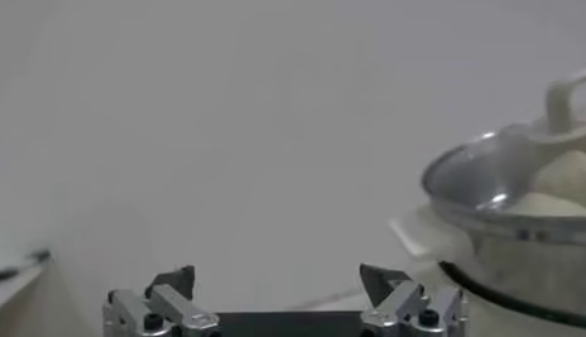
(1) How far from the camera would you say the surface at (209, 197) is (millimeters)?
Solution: 630
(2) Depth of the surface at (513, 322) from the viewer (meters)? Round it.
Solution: 0.31
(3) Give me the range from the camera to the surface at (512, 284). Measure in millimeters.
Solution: 299
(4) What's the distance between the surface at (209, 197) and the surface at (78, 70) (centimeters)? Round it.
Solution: 27
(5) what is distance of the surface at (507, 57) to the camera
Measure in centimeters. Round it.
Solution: 64
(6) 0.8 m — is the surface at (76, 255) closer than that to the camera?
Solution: yes
